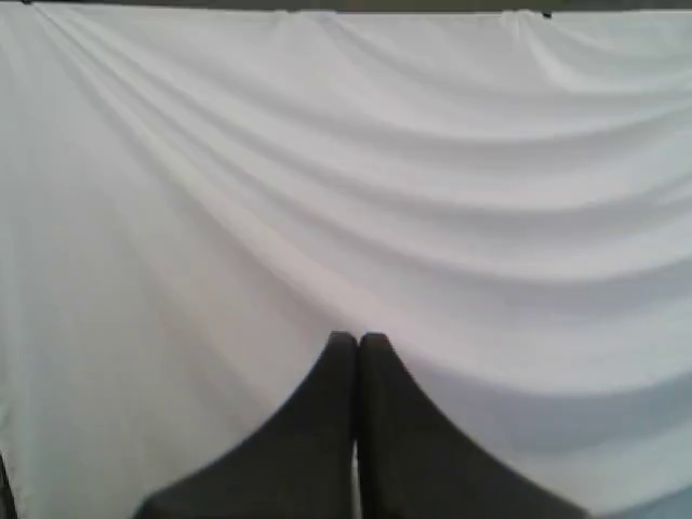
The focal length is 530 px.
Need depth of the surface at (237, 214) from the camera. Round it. approximately 41 inches
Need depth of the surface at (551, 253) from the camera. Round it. approximately 45 inches
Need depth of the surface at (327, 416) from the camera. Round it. approximately 3 inches
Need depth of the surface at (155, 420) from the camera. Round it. approximately 42 inches
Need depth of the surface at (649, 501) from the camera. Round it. approximately 47 inches
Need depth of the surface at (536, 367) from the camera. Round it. approximately 45 inches
